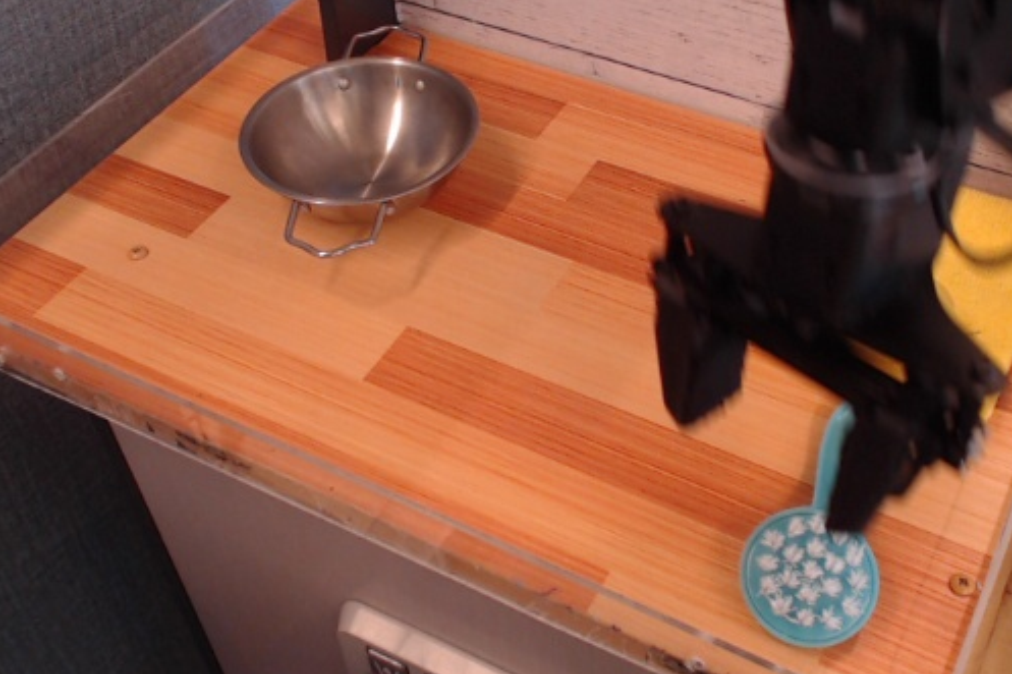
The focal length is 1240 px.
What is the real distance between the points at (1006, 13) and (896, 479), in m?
0.117
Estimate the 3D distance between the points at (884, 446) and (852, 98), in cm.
9.0
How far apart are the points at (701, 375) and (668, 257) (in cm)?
3.5
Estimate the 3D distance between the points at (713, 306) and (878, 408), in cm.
5.4
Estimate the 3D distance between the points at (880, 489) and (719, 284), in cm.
7.0
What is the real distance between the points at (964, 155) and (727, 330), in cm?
8.4
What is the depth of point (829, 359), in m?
0.320
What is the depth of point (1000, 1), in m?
0.251
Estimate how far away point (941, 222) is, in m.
0.315
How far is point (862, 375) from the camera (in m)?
0.316
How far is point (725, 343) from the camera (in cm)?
35.4
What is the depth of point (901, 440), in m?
0.299
